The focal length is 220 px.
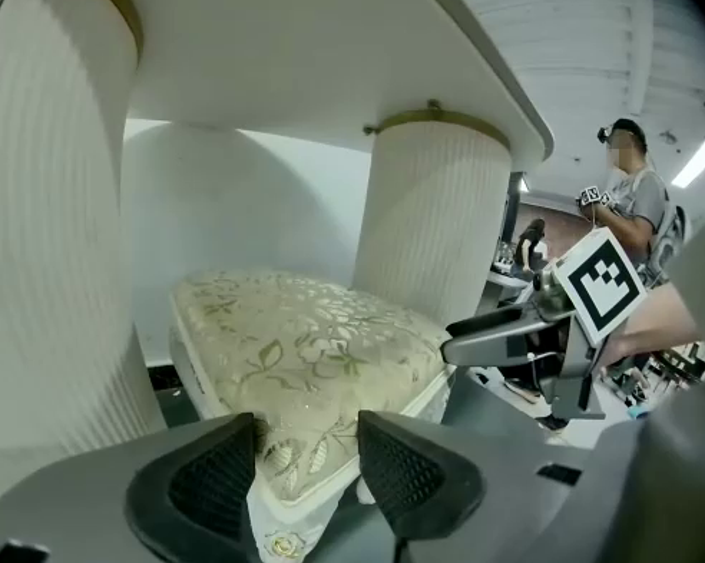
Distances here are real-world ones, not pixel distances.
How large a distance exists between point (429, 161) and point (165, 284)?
0.647 meters

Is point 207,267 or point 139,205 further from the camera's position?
point 207,267

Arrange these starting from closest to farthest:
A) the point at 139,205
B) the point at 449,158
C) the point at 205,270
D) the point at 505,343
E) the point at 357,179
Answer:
the point at 505,343, the point at 449,158, the point at 139,205, the point at 205,270, the point at 357,179

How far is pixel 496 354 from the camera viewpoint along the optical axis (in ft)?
0.614

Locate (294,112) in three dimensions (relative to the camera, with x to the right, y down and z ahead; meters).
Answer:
(-0.100, -0.340, 0.368)

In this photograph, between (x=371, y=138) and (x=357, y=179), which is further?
(x=357, y=179)

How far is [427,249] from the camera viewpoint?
0.361 meters

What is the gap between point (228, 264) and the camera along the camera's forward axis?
541mm

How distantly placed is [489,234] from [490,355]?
269 millimetres

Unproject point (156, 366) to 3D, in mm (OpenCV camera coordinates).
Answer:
(-586, 246, 454)

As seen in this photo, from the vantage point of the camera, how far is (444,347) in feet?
0.621

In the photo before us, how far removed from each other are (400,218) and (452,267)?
0.391ft

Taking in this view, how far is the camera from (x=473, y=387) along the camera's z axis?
88.0 cm

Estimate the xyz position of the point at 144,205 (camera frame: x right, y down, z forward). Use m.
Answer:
(-0.480, -0.203, 0.362)

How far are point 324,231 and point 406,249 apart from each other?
400 millimetres

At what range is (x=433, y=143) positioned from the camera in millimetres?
320

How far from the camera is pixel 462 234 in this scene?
0.349 meters

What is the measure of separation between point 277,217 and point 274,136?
227mm

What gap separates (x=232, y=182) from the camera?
0.491m

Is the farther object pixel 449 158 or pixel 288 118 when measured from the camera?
pixel 288 118

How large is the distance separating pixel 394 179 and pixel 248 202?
389mm

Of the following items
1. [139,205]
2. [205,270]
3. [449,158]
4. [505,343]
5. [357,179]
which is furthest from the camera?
[357,179]

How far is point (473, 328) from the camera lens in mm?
252
